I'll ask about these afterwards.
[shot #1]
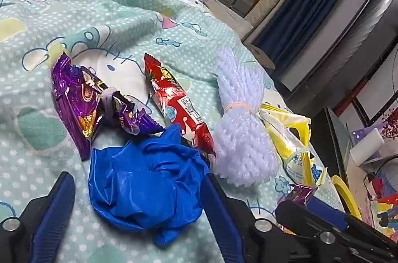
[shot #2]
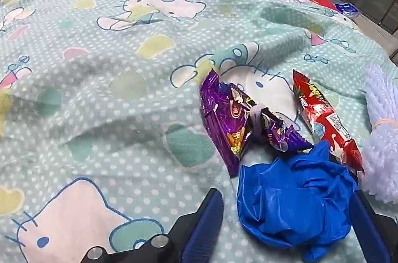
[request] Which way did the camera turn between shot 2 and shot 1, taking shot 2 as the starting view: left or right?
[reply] Right
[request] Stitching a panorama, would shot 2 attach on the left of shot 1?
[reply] Yes
